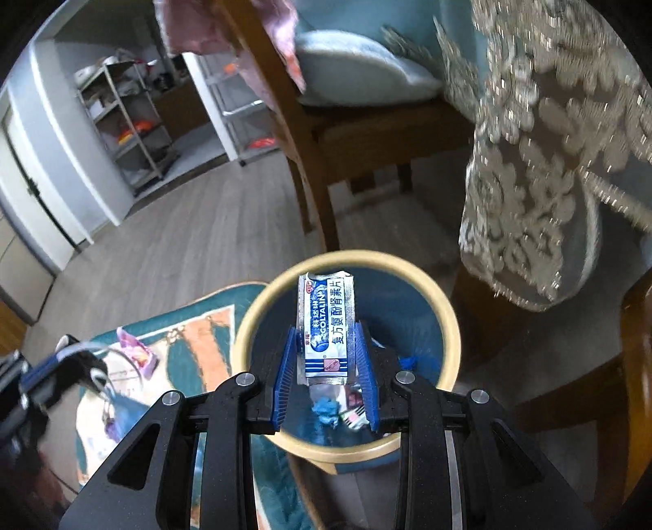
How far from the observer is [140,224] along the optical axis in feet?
4.260

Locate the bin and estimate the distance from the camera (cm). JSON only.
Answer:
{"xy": [448, 326], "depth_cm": 24.4}

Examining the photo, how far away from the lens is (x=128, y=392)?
0.305 m

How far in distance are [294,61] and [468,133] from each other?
280 millimetres

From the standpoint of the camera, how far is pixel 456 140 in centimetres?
31.4

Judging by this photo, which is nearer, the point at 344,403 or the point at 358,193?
the point at 344,403

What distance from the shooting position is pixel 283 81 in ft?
0.710

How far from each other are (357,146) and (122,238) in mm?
1748

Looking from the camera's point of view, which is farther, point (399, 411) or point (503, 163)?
point (503, 163)

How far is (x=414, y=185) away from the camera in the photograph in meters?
0.844

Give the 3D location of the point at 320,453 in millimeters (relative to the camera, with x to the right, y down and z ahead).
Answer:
(-6, 176, 192)

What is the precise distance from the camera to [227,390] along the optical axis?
0.235 ft

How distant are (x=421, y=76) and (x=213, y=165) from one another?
1639 millimetres

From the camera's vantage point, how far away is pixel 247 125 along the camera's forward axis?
4.245 feet

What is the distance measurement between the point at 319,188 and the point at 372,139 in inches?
4.00

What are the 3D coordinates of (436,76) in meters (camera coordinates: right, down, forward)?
(0.152, -0.269, 0.247)

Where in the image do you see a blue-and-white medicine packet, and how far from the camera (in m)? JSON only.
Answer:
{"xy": [326, 310], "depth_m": 0.123}

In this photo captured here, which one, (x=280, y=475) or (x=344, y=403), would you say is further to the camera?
(x=344, y=403)

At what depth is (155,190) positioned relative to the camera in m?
1.637
